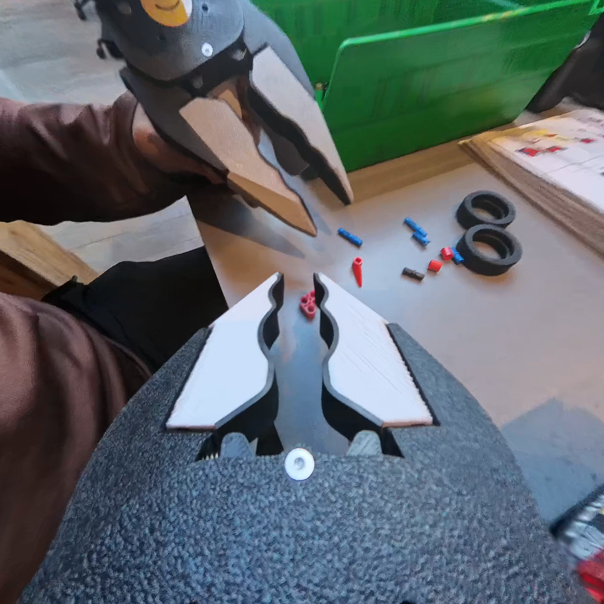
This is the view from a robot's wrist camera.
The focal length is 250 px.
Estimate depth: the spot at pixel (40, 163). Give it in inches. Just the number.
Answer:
8.4
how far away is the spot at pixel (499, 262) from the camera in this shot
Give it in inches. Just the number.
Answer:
7.4
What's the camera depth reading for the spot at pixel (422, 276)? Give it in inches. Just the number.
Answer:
7.5
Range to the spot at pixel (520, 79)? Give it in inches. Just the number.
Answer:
9.9
